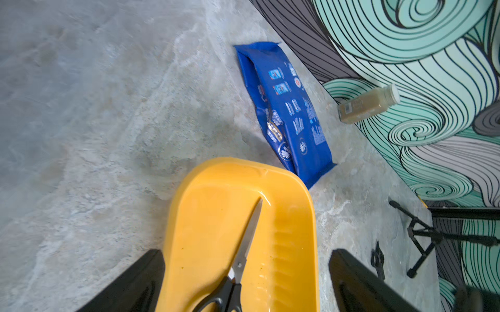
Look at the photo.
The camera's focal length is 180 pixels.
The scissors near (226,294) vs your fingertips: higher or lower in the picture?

lower

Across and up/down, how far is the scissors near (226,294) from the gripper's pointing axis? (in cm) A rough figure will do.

left 2, then down 11

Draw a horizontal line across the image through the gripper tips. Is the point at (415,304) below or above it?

below

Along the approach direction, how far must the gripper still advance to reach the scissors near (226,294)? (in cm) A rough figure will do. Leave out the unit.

4

